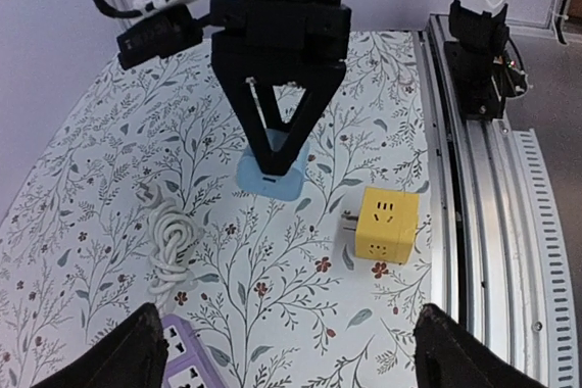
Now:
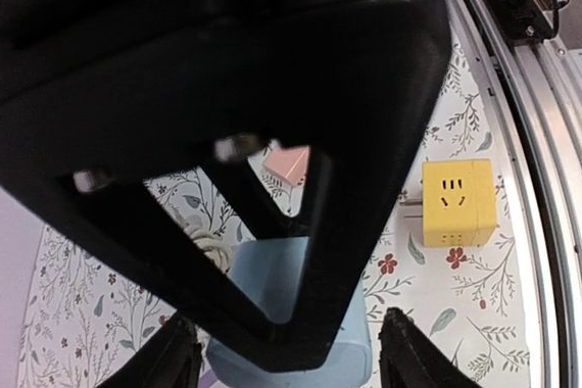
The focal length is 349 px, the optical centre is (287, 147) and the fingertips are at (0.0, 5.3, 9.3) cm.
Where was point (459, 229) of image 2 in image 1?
[384, 240]
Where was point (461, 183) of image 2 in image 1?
[392, 206]
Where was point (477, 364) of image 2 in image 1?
[383, 358]
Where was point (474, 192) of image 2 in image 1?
[400, 215]
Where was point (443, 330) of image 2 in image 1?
[359, 325]
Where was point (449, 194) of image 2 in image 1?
[381, 213]
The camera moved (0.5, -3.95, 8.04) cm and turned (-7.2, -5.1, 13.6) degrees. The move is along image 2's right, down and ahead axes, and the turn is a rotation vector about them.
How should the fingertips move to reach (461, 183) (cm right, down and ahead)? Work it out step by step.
In image 1: (392, 206)
Lens distortion: significant, but it mostly cancels in the depth
With the camera's turn undone = (392, 206) rotated by (7.2, 5.1, -13.6) degrees = (432, 133)
Disparity in y = 133 - 183 = -50 px
Pixels from centre = 133 - 147 = -14 px
Depth = (focal length * move down - pixels from centre * move ahead) / disparity = (349 * (-3.95) - (-14) * 8.04) / (-50) = (-1378.55 - (-112.56)) / (-50) = -1265.99 / (-50) = 25.3 cm
Right of the camera ~ 13.7 cm
Down from the camera ~ 2.8 cm
Offset = (right, down, depth) - fingertips = (13.7, 2.8, 25.3) - (0.0, 5.3, 9.3) = (13.7, -2.5, 16.0) cm
Would the fingertips close on that exact spot? no
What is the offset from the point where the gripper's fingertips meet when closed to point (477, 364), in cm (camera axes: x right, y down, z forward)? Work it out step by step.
In image 1: (383, 358)
Lens distortion: too large to triangulate
Depth ~ 22.1 cm
Right of the camera ~ 15.7 cm
Down from the camera ~ 17.9 cm
Offset = (right, down, depth) - fingertips = (15.7, 17.9, 22.1) - (0.0, 5.3, 9.3) = (15.7, 12.6, 12.8) cm
Would the fingertips close on that exact spot? no
